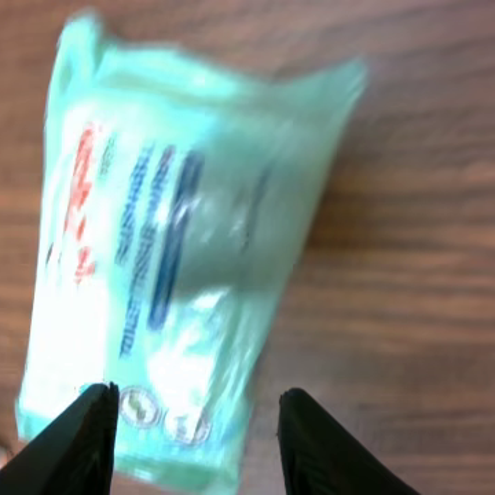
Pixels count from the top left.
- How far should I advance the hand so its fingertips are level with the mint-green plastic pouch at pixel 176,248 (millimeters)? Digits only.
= 30
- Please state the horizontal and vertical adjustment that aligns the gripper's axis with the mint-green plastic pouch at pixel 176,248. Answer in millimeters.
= left by 6; up by 24
